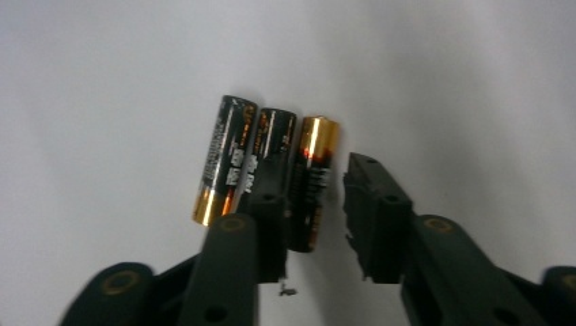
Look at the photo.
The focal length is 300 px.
Please estimate how far pixel (99, 16) lies from pixel (348, 37).
1: 10 centimeters 2: 5 centimeters
Answer:
1
Which is nearest the camera out of pixel (213, 257) and pixel (190, 86)?
1: pixel (213, 257) 2: pixel (190, 86)
Answer:
1
Which is at less depth: pixel (271, 231) or pixel (102, 231)?
1: pixel (271, 231) 2: pixel (102, 231)
Answer:
1
